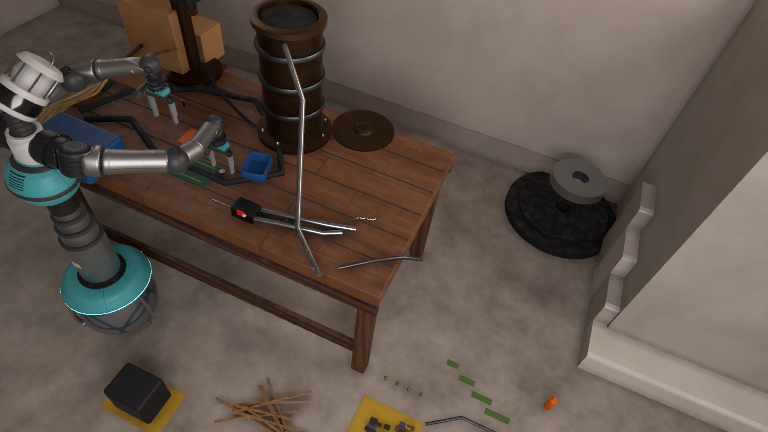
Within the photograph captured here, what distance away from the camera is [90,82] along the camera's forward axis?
1.730m

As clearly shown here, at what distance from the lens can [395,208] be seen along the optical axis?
2075mm

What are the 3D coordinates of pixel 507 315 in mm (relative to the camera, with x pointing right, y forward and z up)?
(665, 2672, -535)

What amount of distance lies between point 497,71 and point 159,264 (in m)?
2.240

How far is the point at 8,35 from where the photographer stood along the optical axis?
3888mm

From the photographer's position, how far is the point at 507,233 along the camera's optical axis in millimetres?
3050

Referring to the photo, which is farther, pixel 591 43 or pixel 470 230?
pixel 470 230

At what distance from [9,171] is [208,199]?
0.648 m

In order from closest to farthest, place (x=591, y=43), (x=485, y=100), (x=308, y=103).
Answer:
(x=308, y=103)
(x=591, y=43)
(x=485, y=100)

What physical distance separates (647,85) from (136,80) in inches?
104.88

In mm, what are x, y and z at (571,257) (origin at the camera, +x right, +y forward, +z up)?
(1115, 2954, -247)

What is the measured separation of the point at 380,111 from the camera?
141.70 inches

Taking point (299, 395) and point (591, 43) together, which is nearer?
point (299, 395)

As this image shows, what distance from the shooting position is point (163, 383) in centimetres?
211.7

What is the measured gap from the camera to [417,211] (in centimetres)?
207.5

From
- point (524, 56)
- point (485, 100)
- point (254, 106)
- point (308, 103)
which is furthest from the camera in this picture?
point (485, 100)

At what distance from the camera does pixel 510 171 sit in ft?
11.217

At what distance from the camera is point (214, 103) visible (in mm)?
2405

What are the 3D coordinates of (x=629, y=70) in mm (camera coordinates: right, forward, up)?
(1334, 2698, 791)

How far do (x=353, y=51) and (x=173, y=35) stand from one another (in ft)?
4.309

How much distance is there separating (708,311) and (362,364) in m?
1.551

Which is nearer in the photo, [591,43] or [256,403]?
[256,403]

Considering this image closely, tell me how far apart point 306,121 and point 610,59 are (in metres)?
1.717
